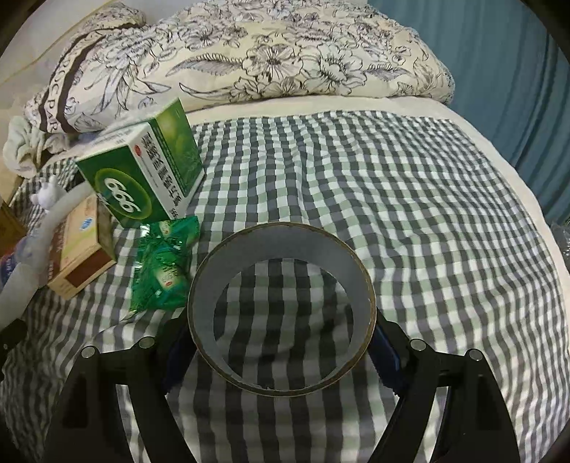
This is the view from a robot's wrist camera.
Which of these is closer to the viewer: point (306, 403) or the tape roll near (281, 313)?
Point (306, 403)

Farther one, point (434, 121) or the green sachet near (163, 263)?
Point (434, 121)

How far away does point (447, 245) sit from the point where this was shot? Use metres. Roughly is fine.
0.16 m

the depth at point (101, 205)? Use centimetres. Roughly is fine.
18 cm

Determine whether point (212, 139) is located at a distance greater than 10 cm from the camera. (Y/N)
Y

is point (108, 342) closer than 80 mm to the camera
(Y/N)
N

